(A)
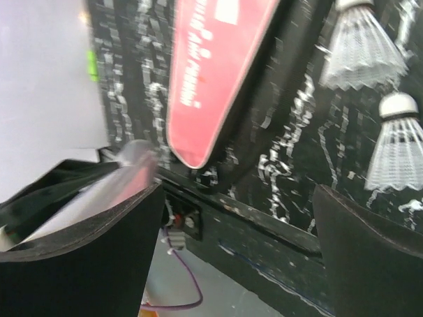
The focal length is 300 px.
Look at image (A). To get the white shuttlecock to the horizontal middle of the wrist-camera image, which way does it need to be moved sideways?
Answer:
left
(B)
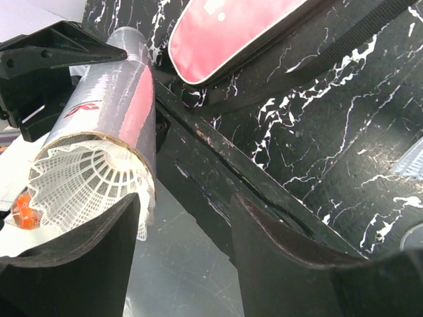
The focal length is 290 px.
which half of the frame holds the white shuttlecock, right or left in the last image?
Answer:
left
